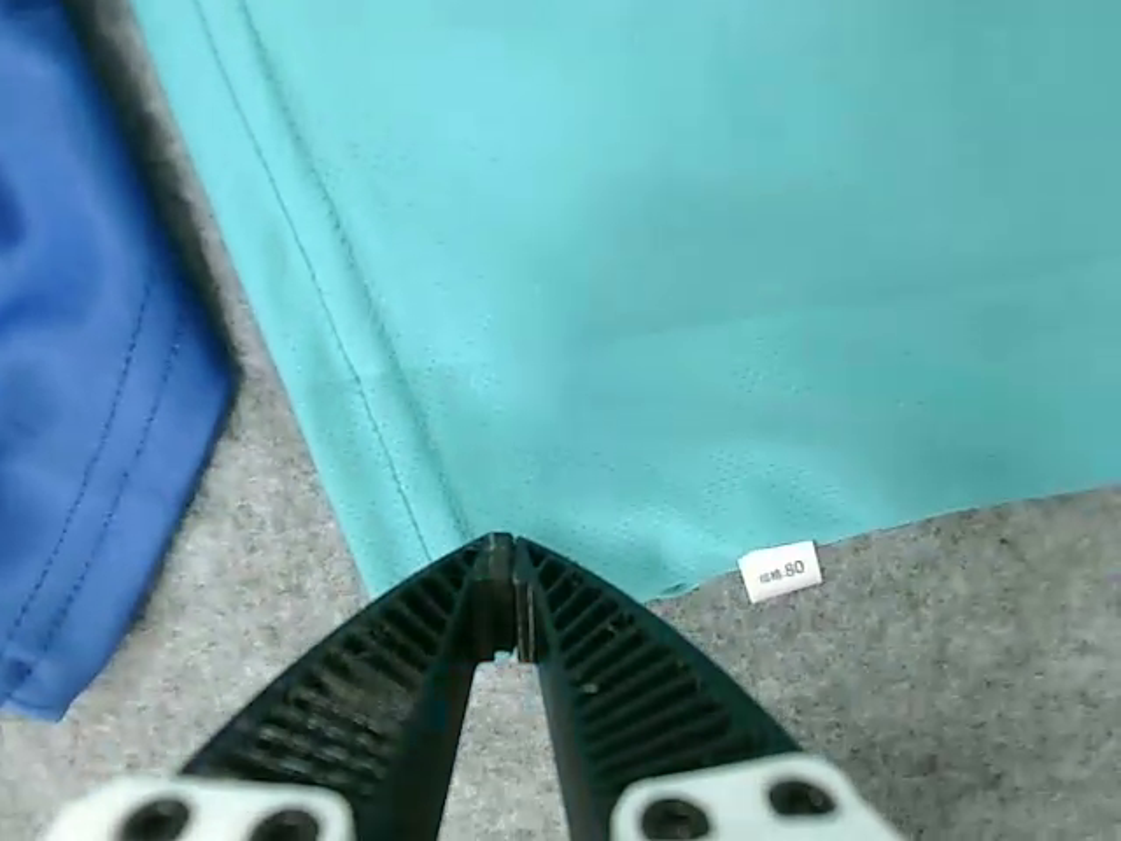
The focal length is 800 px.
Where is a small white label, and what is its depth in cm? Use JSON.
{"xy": [780, 573], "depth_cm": 15.7}
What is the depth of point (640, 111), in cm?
12.8
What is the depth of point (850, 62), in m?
0.124
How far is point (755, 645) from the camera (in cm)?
16.4
